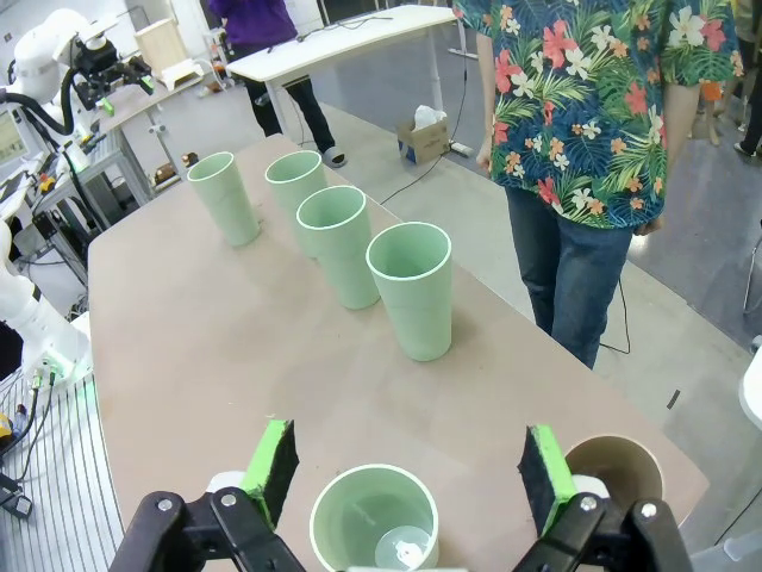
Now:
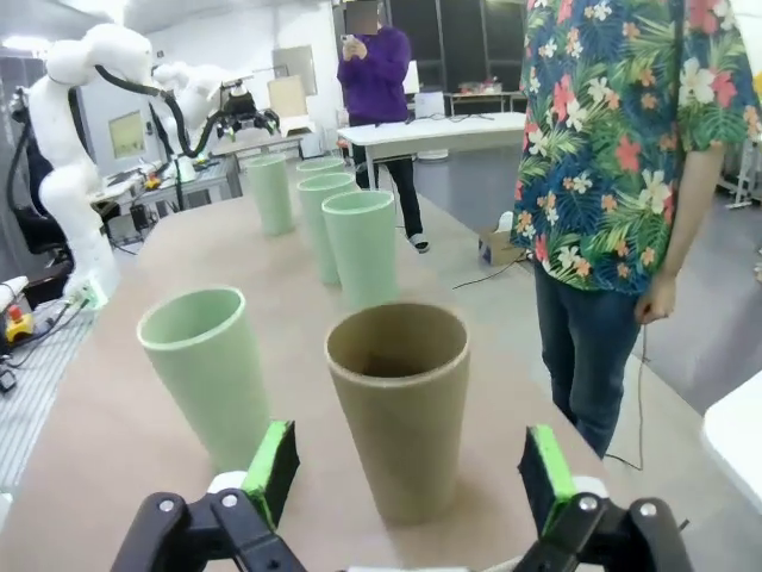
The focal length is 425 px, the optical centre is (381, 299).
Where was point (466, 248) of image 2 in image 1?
[384, 151]
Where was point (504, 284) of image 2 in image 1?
[438, 183]
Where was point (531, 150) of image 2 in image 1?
[516, 93]
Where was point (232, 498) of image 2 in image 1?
on the gripper
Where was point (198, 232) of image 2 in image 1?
[146, 257]
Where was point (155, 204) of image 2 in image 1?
[56, 205]
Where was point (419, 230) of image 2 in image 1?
[331, 143]
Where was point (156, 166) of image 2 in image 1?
[41, 160]
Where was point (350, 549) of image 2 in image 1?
out of view
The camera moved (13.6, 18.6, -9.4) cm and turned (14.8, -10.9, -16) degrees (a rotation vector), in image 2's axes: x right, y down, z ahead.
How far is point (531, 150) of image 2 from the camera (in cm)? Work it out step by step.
Match in image 1: (516, 93)
Lens distortion: too large to triangulate
Depth ≈ 73.7 cm
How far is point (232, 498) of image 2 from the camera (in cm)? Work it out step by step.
Match in image 1: it moves with the camera, so can't triangulate
Depth ≈ 9.7 cm
